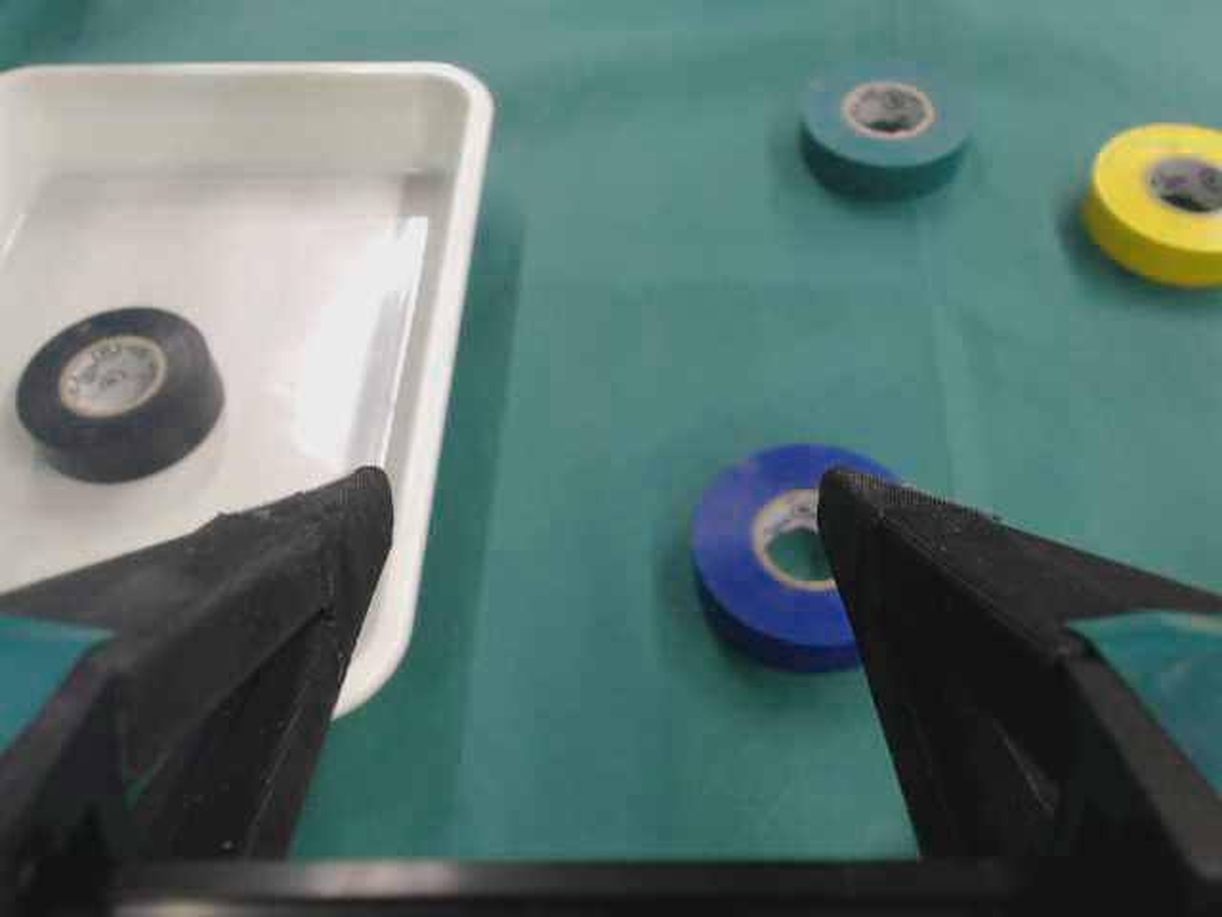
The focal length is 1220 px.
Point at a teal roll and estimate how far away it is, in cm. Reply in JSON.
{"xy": [884, 125], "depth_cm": 51.4}
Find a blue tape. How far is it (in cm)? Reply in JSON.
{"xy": [791, 625], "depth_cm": 36.5}
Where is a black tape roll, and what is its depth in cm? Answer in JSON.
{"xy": [121, 392], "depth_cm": 43.2}
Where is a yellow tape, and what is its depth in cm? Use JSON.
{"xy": [1152, 211], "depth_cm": 46.9}
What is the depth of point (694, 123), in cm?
54.0
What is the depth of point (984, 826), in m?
0.122
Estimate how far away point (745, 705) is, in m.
0.373
